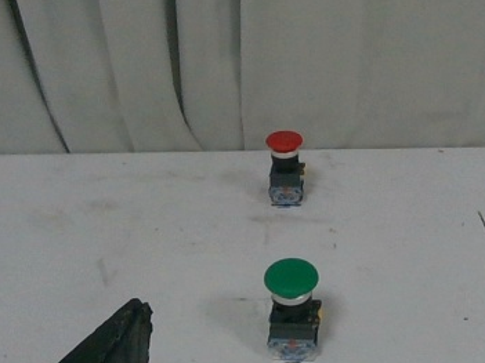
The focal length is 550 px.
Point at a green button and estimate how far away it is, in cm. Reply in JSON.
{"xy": [289, 278], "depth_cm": 38.4}
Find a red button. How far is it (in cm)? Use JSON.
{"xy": [283, 142], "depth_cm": 56.2}
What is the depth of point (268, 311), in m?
0.464
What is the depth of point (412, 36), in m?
0.606
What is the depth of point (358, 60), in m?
0.621
